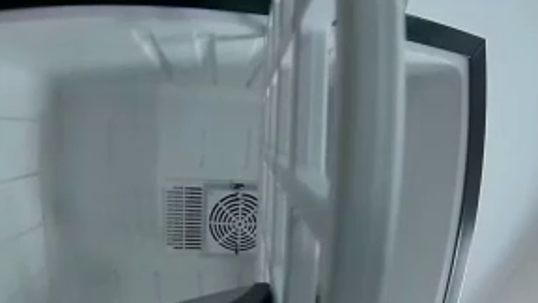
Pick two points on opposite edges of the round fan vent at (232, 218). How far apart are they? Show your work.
Actual span ≈ 8.5 cm
Edges: (232, 189), (232, 251)
Span in pixels = 251 - 189 = 62 px
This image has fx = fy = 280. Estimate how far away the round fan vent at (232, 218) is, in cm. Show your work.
Depth = focal length · actual span / span in pixels = 280 · 8.5 / 62 = 38.4 cm
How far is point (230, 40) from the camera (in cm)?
17.7
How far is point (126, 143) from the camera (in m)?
0.33
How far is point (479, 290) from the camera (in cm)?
130.3
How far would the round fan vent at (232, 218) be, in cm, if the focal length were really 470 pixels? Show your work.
Depth = focal length · actual span / span in pixels = 470 · 8.5 / 62 = 64.4 cm
